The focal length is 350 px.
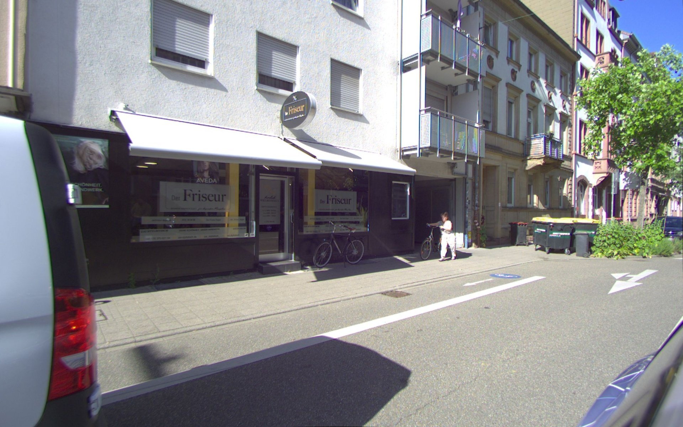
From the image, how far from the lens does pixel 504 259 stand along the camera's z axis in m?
11.6

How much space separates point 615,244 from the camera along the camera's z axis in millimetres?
12883

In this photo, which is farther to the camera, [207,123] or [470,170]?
[470,170]

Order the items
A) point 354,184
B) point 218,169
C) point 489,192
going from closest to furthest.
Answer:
point 218,169
point 354,184
point 489,192

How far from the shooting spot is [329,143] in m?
9.45

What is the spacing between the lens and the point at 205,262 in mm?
7517

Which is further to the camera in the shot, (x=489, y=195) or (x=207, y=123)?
(x=489, y=195)

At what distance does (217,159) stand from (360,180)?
5637 mm

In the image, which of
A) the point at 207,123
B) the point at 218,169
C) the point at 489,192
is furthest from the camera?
the point at 489,192

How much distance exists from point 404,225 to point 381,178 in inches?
73.4

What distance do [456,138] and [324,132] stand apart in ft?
14.7

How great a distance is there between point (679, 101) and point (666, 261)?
545cm

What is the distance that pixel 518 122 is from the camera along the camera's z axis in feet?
57.0

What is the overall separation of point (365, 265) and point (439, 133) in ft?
14.7

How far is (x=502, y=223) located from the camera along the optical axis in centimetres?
1596

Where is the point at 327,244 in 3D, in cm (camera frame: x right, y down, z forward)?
(-26, 88, 922)

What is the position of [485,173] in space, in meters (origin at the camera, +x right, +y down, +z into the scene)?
(6.90, -1.60, 16.45)

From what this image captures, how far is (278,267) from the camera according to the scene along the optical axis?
8375 mm

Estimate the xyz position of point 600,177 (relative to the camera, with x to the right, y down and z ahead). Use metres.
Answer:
(18.59, -2.17, 24.91)

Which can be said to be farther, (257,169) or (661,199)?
(661,199)

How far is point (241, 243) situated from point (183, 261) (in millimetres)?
1305

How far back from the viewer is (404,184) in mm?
12012

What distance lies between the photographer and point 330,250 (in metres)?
9.49
